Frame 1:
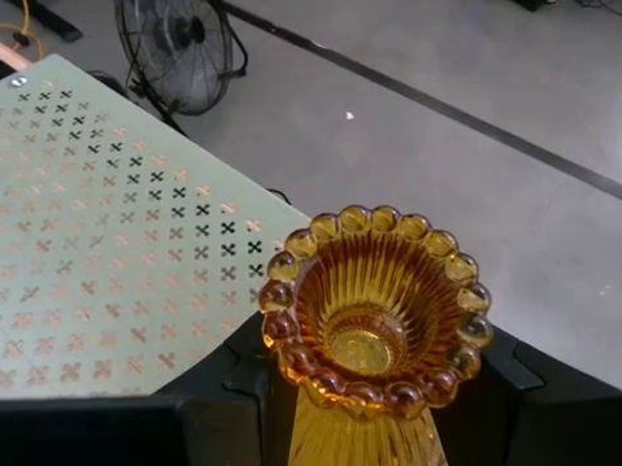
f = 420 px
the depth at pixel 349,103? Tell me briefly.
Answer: Estimated at 168cm.
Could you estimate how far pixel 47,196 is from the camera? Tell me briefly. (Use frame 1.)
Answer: That's 20cm.
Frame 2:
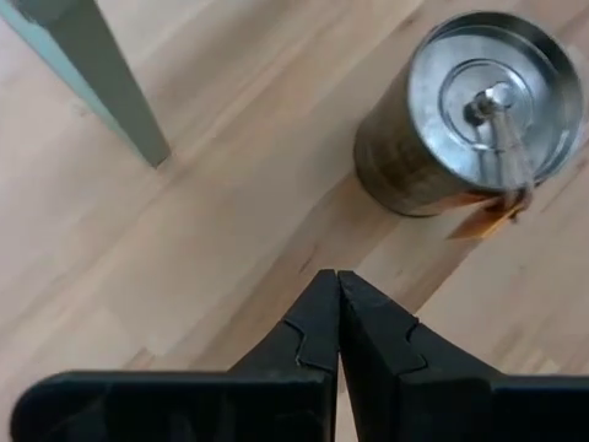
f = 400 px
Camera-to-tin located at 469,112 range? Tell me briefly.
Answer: It's roughly 15cm from the lens.
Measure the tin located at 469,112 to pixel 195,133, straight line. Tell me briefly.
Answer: It comes to 15cm.
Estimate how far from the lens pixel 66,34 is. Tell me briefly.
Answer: Estimated at 11cm.
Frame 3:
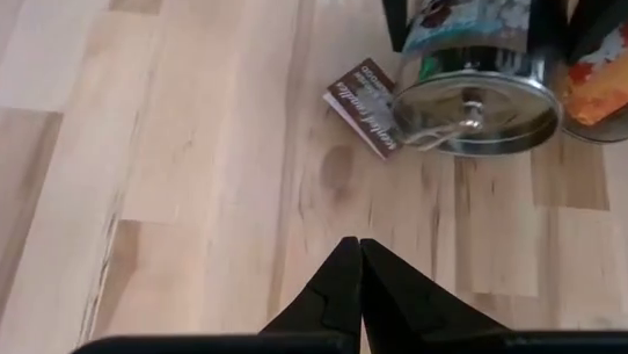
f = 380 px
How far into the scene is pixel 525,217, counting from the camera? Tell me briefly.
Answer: Pixel 525,217 sits about 20cm away.
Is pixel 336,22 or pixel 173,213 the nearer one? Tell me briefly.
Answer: The closer one is pixel 173,213.
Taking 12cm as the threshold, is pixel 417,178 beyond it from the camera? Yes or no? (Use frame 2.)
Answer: yes
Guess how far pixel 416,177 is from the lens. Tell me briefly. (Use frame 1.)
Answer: 146cm.
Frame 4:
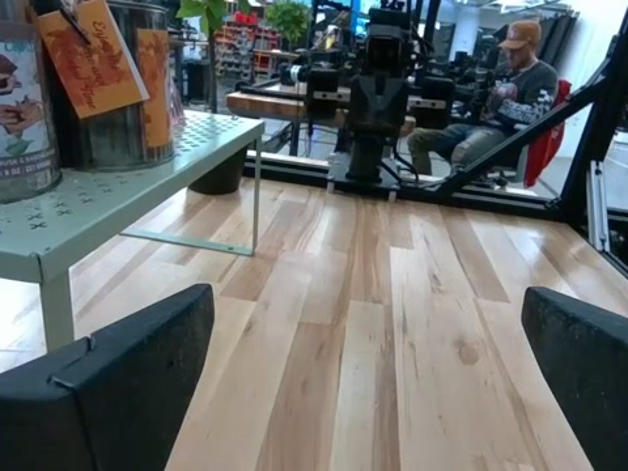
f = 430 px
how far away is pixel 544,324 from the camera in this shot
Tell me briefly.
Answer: Close to 10cm.
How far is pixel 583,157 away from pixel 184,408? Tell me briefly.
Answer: Around 78cm.
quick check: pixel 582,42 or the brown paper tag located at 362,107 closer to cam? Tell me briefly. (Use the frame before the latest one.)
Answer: Pixel 582,42 is nearer.
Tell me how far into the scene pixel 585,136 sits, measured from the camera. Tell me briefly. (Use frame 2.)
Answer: Maybe 25cm.
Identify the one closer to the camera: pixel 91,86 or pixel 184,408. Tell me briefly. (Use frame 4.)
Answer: Pixel 184,408 is nearer the lens.
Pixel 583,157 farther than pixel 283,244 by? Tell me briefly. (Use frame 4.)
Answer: The gap is 14cm.
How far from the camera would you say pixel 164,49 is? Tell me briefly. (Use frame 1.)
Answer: The depth is 137cm.
